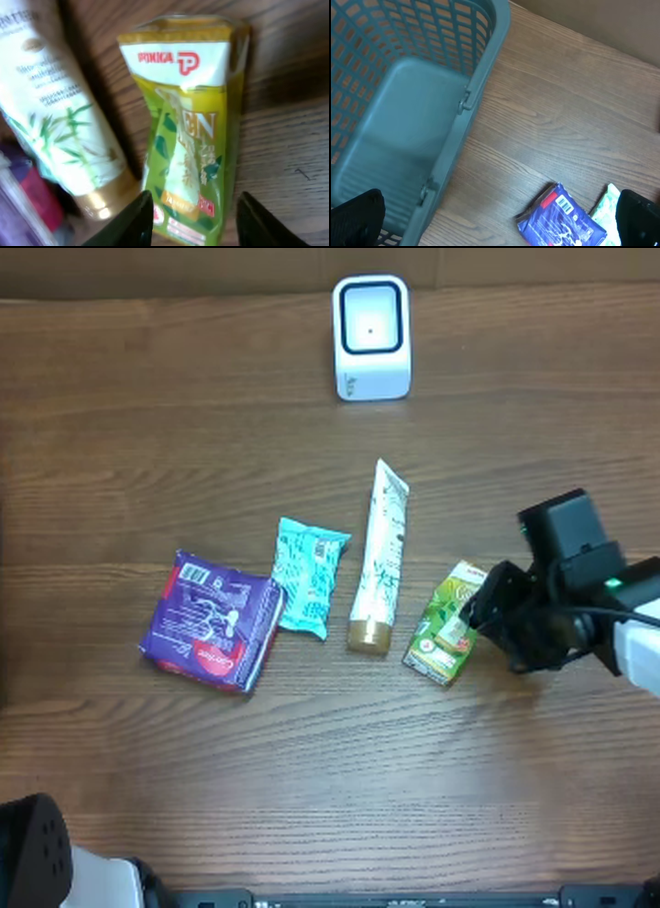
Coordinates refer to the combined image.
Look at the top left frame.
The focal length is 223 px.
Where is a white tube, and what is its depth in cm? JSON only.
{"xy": [53, 116], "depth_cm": 14.6}
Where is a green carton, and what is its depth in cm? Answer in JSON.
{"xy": [190, 130], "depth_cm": 10.2}
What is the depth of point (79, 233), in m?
0.306
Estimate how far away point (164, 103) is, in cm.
11.7
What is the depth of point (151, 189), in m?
0.137
